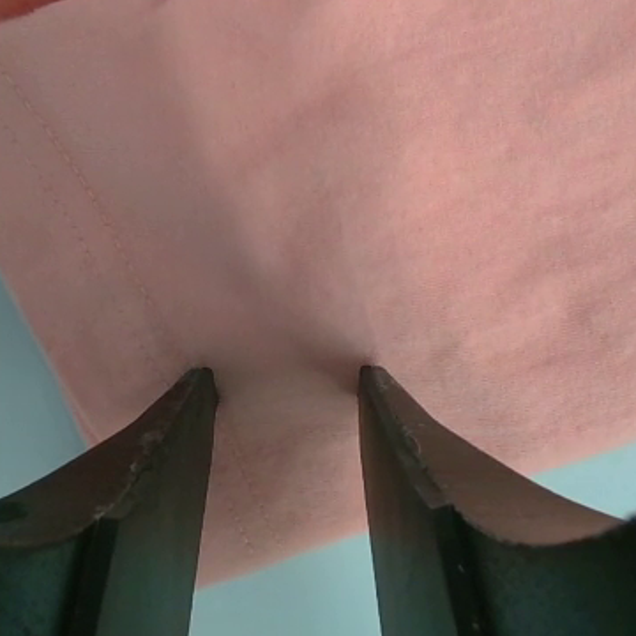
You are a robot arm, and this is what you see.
**how far is the hand from the flat pink cloth seen at [514, 193] at the finger tips
Use centimeters.**
6.4 centimeters

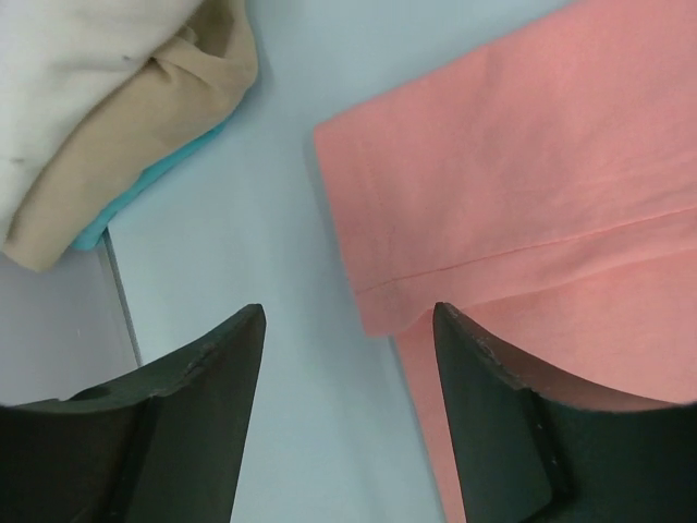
**how far is the hand from the tan t-shirt seen at [142, 131] at the finger tips
Use centimeters.**
12.9 centimeters

